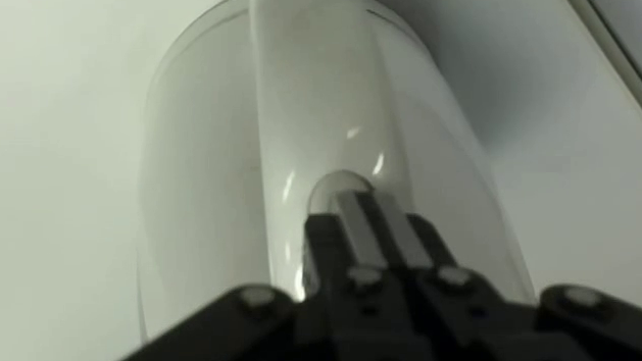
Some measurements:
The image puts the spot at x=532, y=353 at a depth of 10.6cm.
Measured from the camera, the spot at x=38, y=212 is 43.0cm away.
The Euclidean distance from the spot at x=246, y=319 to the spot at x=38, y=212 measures 35.1cm.
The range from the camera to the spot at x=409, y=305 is 13.4cm.
